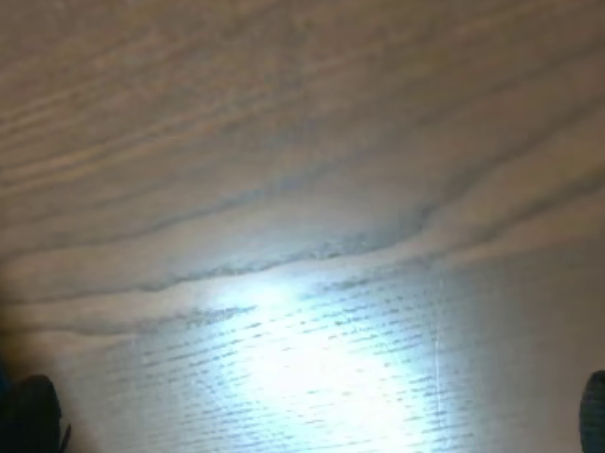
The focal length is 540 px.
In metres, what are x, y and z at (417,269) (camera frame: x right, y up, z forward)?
(0.046, -0.017, 0.212)

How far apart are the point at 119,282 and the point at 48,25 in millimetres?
109

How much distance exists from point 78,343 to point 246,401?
85 millimetres

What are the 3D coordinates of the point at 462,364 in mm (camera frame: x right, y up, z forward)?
(67, -58, 223)

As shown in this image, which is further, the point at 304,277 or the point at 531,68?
the point at 304,277

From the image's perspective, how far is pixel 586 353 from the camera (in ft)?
0.693

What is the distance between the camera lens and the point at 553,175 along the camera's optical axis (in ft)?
0.625

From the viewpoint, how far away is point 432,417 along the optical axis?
0.234 metres

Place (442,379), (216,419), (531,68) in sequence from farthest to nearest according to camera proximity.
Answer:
(216,419) → (442,379) → (531,68)

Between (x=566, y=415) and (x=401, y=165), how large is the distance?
0.420ft

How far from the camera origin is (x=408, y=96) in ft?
0.626

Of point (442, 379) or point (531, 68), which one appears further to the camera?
point (442, 379)

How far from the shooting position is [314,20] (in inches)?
7.39

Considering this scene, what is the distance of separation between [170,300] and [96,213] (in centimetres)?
4.9

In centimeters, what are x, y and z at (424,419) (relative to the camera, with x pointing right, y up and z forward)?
(5.4, -8.5, 23.5)

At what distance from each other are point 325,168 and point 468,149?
0.175 ft

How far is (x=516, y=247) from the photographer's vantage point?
7.95 inches

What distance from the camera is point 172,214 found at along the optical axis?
22.4cm

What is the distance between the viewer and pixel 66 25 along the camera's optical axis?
0.671 feet

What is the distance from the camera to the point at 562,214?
0.639ft

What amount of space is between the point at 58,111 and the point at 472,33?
162 millimetres

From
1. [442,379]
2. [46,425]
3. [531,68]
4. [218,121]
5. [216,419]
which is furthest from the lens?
[216,419]

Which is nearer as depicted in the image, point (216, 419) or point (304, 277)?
point (304, 277)
